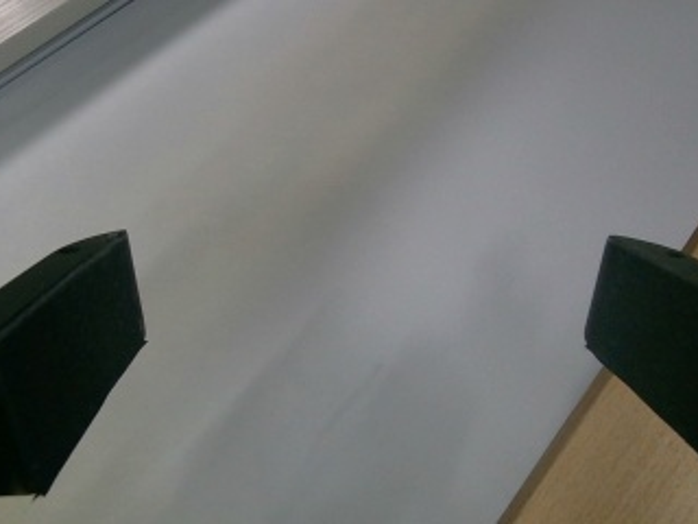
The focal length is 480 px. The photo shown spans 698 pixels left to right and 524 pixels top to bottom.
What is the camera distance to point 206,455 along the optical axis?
12.3 centimetres

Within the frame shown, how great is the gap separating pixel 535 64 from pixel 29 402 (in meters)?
0.192

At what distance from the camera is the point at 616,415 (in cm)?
12.2

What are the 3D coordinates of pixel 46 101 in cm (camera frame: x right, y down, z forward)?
(-12.8, -6.8, 19.5)

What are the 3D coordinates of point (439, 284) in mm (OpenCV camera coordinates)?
(27, 7, 142)

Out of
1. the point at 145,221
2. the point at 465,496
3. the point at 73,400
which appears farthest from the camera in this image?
the point at 145,221

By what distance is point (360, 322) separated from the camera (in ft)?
0.454

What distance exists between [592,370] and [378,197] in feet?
0.265

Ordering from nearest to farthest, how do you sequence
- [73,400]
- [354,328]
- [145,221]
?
1. [73,400]
2. [354,328]
3. [145,221]

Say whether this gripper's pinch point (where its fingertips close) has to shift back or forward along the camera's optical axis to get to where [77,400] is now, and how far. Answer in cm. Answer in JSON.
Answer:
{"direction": "back", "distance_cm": 3.7}

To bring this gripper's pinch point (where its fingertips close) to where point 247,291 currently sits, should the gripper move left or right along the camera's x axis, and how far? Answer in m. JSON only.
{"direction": "left", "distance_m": 0.037}

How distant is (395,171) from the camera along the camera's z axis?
0.538 feet

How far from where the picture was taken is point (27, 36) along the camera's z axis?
0.642 feet

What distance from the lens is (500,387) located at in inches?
4.99

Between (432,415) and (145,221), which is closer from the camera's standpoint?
(432,415)

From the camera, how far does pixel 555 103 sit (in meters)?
0.174

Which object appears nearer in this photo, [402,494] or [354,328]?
[402,494]

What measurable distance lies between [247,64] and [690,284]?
0.584 ft

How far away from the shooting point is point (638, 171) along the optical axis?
0.157 metres

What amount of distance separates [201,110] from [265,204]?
5.6 cm

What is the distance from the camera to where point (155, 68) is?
0.200 metres

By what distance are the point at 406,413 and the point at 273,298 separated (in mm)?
51

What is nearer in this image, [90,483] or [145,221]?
[90,483]

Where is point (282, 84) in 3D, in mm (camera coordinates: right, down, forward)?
(-27, -71, 189)

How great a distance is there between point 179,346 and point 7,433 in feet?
0.253

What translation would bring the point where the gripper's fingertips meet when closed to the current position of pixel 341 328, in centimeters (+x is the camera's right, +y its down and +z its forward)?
(-0.8, 1.7, 2.6)

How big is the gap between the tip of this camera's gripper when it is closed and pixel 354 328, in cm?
3.1
